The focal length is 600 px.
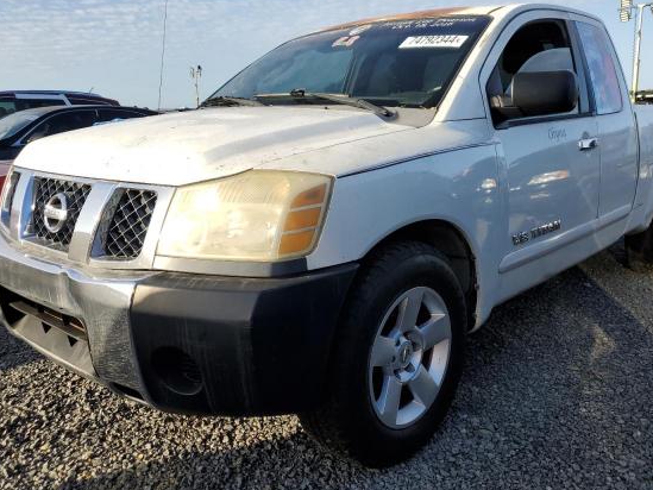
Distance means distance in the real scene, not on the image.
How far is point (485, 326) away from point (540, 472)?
4.58ft

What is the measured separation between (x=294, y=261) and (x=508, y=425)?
1287mm

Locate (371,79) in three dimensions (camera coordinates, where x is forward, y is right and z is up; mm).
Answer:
(2768, 210, 769)

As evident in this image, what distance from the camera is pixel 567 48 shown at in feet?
10.7

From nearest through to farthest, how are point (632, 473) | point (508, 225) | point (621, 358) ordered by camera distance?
point (632, 473), point (508, 225), point (621, 358)

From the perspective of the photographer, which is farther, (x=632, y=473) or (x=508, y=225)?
(x=508, y=225)

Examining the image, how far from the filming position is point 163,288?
1696mm

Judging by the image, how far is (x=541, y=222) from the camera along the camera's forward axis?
2744mm

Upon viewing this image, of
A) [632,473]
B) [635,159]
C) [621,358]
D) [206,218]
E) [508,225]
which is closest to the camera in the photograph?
[206,218]

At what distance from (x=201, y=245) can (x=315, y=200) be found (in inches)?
13.9

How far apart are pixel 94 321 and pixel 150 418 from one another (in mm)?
865

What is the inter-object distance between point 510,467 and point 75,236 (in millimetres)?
1682

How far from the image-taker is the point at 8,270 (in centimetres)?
213

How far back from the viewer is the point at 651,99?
8490 millimetres

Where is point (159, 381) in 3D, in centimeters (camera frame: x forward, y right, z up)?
(178, -49, -40)

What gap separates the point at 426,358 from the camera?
2271mm

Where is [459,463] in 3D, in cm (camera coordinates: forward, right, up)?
(219, 48, -79)

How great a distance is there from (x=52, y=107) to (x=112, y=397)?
4.36 metres

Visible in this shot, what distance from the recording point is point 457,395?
2.67m

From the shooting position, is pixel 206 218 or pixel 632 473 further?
pixel 632 473

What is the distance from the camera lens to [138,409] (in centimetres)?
258

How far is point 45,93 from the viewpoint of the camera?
31.0 ft

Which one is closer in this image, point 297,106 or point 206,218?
point 206,218
